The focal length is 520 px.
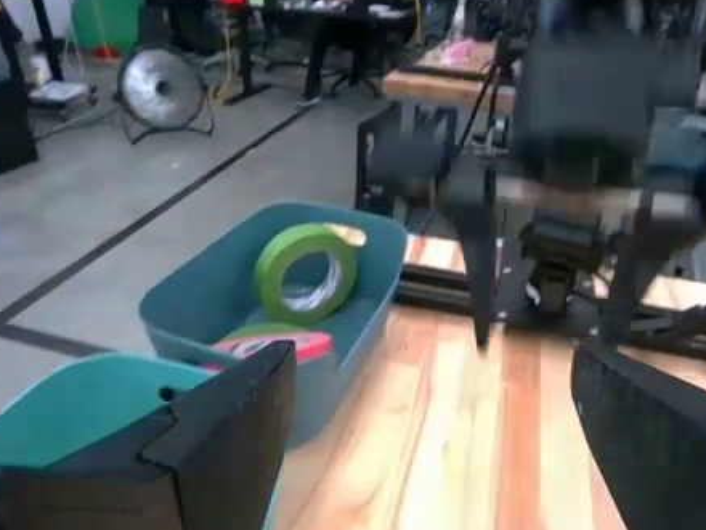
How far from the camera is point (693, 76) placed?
0.175 m

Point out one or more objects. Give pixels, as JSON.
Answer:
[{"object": "pink-red roll", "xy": [310, 346]}]

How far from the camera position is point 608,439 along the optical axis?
3.47 inches

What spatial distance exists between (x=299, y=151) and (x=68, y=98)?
180.1 centimetres

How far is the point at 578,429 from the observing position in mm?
492

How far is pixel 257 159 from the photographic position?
10.892 feet

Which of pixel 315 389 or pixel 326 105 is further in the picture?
pixel 326 105

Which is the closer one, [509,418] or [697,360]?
[509,418]

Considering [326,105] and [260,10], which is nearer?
[260,10]

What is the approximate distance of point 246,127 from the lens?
3.835 m

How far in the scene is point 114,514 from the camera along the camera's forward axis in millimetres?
49

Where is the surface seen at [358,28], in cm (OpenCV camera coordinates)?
(4.8, -173.4, 382.9)

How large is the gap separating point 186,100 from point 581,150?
3741 millimetres

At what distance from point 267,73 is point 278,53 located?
9.38 inches

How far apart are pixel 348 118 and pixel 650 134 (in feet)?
13.162

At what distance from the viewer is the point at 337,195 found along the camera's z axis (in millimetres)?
2874

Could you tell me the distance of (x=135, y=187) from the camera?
2.952 meters

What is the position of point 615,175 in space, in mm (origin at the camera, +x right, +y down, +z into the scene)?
(113, -38, 217)
